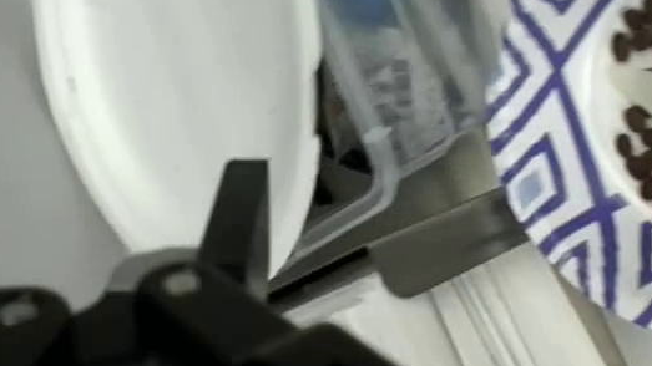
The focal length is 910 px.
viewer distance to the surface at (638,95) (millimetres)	345
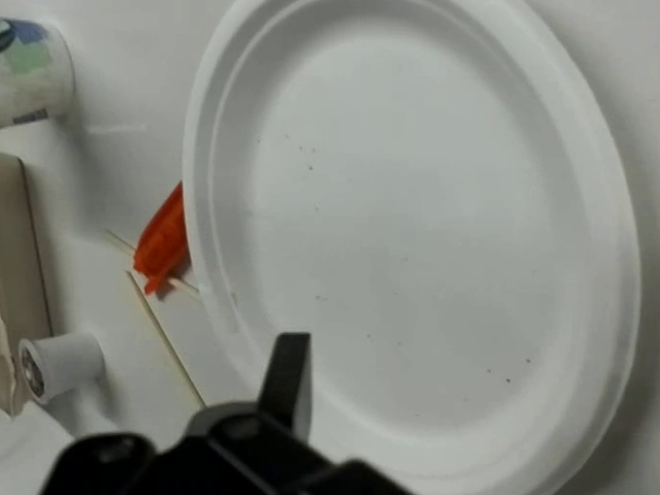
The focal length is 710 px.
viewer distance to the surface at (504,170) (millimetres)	238
